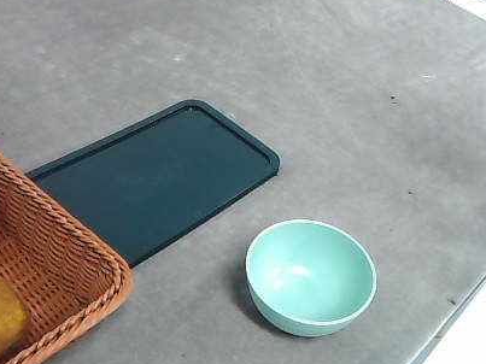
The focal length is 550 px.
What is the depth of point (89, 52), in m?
0.742
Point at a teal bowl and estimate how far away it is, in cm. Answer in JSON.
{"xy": [310, 273], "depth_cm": 54.4}
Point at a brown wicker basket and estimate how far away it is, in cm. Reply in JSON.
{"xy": [71, 279], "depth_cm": 48.0}
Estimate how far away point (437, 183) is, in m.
0.684
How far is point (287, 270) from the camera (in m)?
0.541
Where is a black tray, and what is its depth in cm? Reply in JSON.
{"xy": [144, 185], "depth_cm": 59.5}
